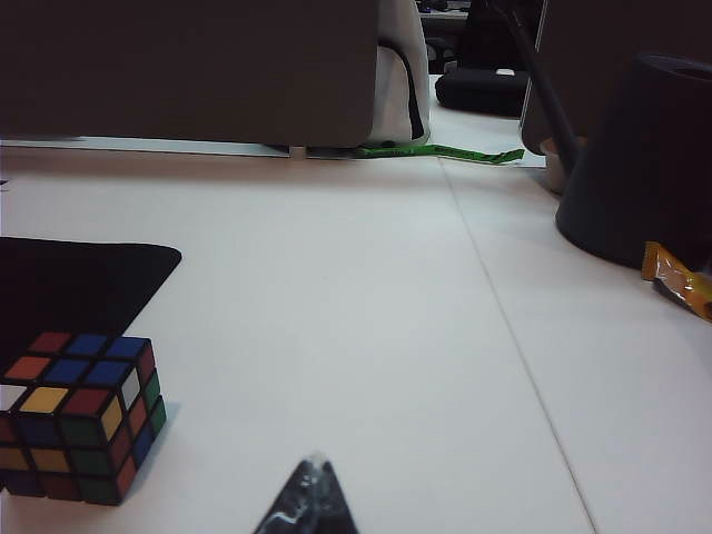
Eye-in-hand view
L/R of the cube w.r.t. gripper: Left.
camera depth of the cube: 21.9 cm.
